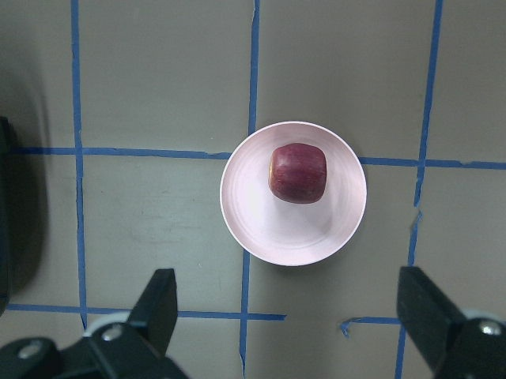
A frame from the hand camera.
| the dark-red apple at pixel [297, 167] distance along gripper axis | 28.4 cm |
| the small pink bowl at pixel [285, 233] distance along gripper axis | 35.3 cm |
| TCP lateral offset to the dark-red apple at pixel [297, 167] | right 2.7 cm |
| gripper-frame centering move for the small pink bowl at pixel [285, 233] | right 1.8 cm, down 10.0 cm |
